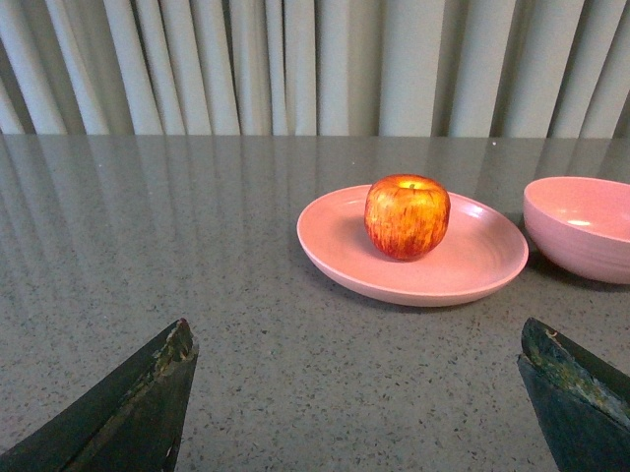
jaw tips to the apple forward along the gripper's axis ... 19.8 cm
finger-to-bowl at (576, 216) gap ... 37.0 cm
range to the plate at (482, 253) ... 34.8 cm
the apple horizontal side vs hand ... Right
the plate left/right of gripper ... Right
